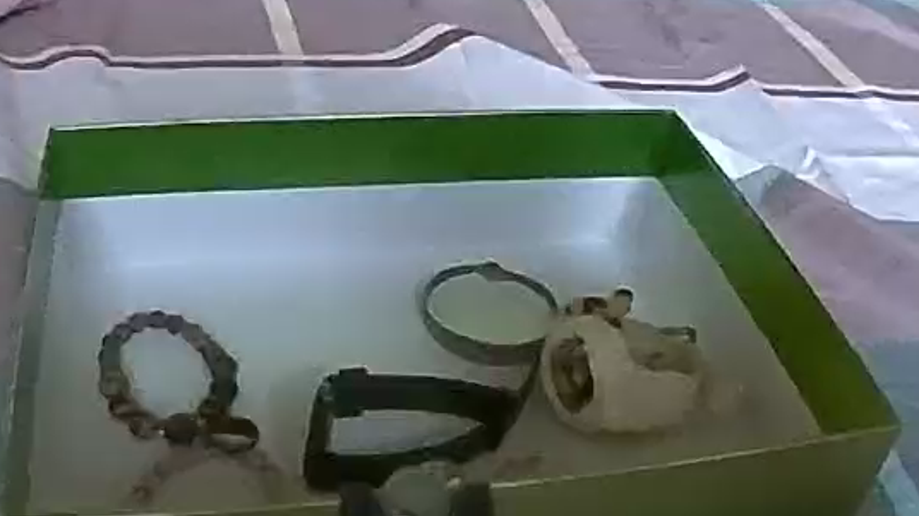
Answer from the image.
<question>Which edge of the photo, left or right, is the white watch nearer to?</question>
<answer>right</answer>
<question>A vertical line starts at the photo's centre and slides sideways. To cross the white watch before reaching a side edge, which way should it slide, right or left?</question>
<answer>right</answer>
